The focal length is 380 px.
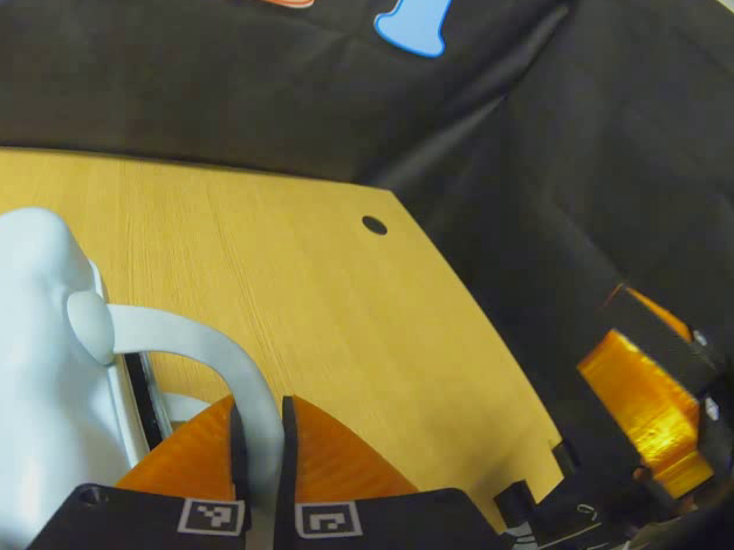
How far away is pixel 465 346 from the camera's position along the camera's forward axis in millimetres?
574

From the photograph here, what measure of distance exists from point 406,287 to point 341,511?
54.6 centimetres

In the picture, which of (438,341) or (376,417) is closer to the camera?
(376,417)

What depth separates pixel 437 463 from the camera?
38.5cm

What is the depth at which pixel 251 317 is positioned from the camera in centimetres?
40.3

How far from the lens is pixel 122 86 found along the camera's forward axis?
0.358 metres

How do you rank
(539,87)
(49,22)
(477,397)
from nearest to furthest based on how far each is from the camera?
(49,22) < (477,397) < (539,87)

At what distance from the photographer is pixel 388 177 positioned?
82.0 cm

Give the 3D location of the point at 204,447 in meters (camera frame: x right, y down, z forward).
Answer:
(-0.044, 0.060, 0.093)

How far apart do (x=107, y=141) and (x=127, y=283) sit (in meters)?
0.281

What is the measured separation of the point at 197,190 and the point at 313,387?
36.8 centimetres

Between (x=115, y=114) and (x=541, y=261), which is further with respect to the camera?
(x=541, y=261)

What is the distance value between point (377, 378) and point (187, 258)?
283 mm

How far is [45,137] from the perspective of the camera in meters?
0.350

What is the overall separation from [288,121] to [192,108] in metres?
0.170

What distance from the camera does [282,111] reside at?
547mm

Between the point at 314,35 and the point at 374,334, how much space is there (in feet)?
1.629

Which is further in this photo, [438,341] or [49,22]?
[438,341]

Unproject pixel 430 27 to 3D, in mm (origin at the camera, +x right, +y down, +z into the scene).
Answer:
(147, -488, 529)

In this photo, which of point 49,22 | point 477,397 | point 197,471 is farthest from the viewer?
point 477,397

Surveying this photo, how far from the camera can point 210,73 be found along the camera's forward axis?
0.417m

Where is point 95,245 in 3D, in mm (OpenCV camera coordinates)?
(-302, -34, 339)

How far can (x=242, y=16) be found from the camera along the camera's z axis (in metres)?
0.366
